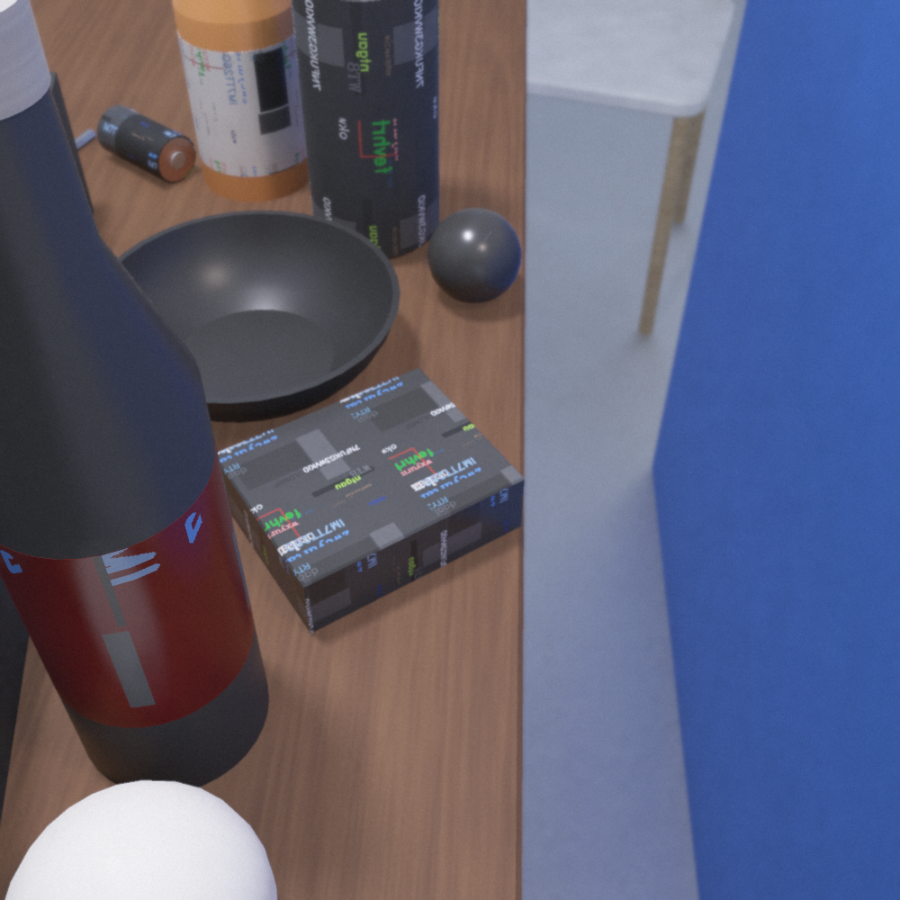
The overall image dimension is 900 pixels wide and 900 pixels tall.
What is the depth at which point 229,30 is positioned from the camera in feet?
1.60

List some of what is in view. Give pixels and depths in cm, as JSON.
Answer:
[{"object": "box", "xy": [369, 496], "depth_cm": 37.5}, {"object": "ball", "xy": [474, 255], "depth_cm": 46.5}]

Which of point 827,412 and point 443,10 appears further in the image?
point 827,412

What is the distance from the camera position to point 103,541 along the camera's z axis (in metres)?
0.24

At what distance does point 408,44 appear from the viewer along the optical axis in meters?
0.44

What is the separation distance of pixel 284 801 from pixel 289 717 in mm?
29

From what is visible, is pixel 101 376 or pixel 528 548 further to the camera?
pixel 528 548

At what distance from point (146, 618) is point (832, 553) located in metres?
0.66

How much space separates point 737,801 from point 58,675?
928 millimetres

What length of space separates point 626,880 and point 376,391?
3.343ft

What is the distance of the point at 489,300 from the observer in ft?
1.59

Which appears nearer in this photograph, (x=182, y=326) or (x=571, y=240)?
(x=182, y=326)

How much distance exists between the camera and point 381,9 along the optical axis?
0.43m

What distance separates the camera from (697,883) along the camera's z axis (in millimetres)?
1248

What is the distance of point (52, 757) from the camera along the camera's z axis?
0.34 meters

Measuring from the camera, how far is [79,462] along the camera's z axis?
0.742 ft

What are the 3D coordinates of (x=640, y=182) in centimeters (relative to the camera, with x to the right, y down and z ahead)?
(41.3, -58.0, 231.3)

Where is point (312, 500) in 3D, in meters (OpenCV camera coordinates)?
(-0.048, 0.018, 0.373)
